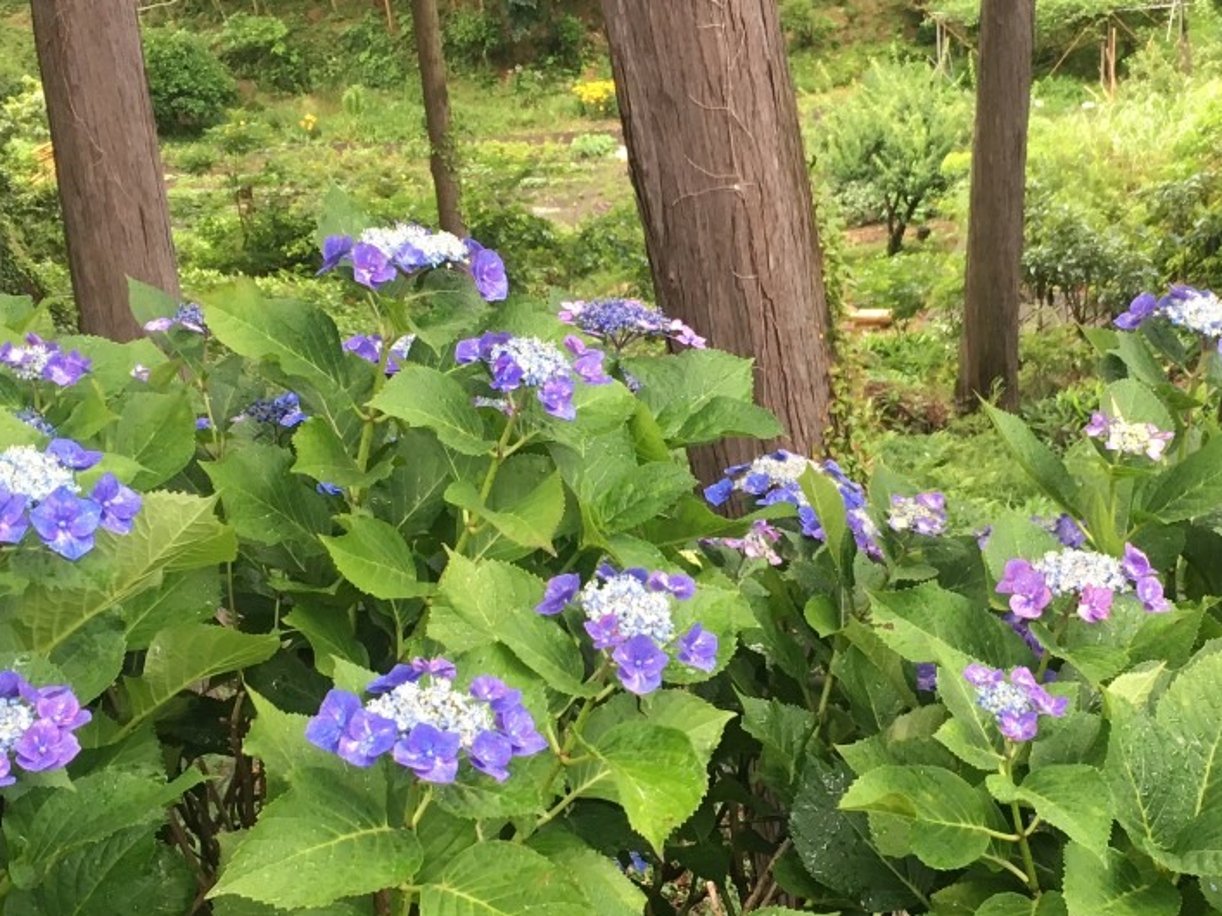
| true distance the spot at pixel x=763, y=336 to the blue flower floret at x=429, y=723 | 0.57 m. |
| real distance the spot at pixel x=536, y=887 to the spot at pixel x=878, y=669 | 0.27 m. |
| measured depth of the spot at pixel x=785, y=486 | 1.39 m. |
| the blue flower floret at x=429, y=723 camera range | 1.26 m. |
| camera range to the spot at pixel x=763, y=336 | 1.69 m. |
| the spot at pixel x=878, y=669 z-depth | 1.34 m. |
